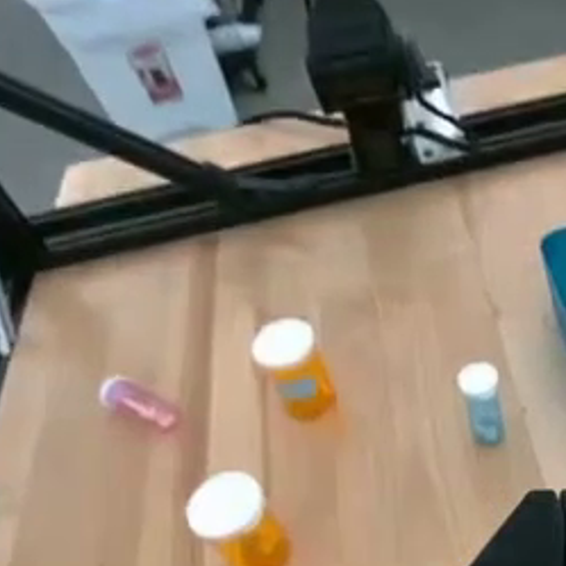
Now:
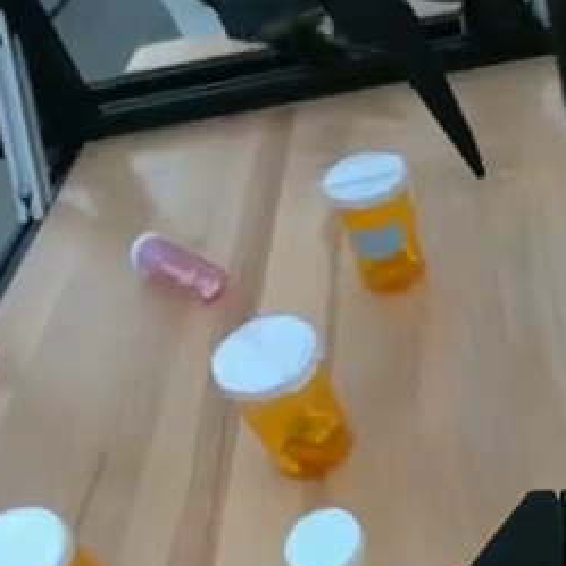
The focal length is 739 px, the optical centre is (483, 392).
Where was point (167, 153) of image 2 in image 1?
[110, 284]
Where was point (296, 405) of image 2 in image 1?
[250, 539]
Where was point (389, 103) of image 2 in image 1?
[298, 233]
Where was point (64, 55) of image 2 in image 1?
[11, 205]
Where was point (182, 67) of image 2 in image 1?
[110, 200]
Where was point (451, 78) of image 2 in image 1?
[347, 204]
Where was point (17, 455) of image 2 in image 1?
out of view
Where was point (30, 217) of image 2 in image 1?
out of view
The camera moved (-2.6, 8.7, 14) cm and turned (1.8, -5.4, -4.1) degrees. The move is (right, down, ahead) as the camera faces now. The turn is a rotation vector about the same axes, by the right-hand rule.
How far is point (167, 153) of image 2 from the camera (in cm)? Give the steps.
In image 1: (110, 284)
Lens distortion: small
With the camera's turn undone = (110, 284) rotated by (-1.8, 5.4, 4.1) degrees = (202, 289)
Shift in y = 289 - 153 = 136 px
Pixels from centre = 289 - 392 = -103 px
Depth = (focal length · move down - pixels from centre · move ahead) / shift = (739 · 8.7 - (-103) · 14) / 136 = (6429.3 - (-1442)) / 136 = 7871.3 / 136 = 57.9 cm
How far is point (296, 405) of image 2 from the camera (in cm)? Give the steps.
In image 1: (250, 539)
Lens distortion: small
With the camera's turn undone = (250, 539) rotated by (-1.8, 5.4, 4.1) degrees = (313, 545)
Shift in y = 545 - 405 = 140 px
Pixels from centre = 545 - 392 = 153 px
Depth = (focal length · move down - pixels from centre · move ahead) / shift = (739 · 8.7 - 153 · 14) / 140 = (6429.3 - 2142) / 140 = 4287.3 / 140 = 30.6 cm
